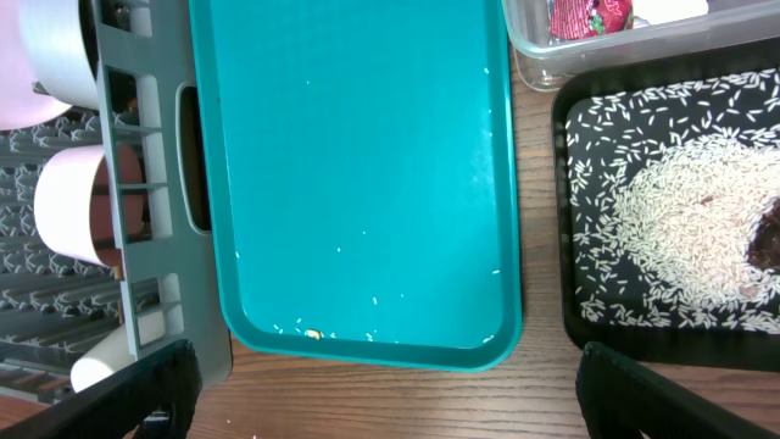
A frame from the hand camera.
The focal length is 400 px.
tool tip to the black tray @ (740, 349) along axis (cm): 13
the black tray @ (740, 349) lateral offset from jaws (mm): right: 230
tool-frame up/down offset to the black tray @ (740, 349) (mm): down: 113
